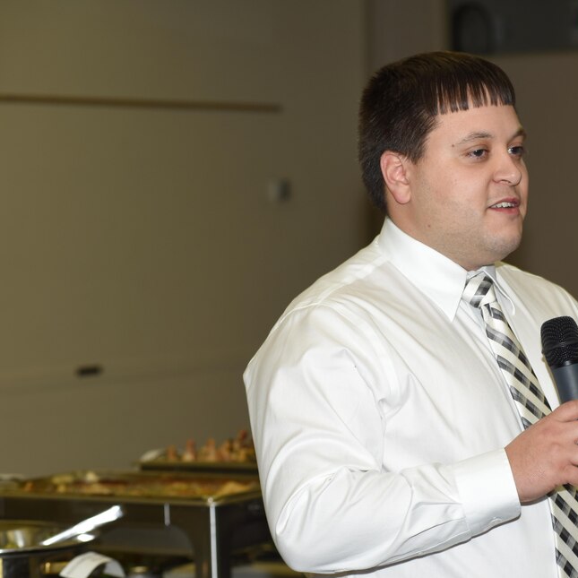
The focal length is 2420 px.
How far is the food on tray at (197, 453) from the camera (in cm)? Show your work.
Edges: (143, 461), (255, 459)
Physical size ≈ 28.5 cm
Size in the image = √((255 - 143)² + (461 - 459)²) = 112 px
Distance = focal length × physical size / size in the image = 2420 × 28.5 / 112 = 615.8 cm
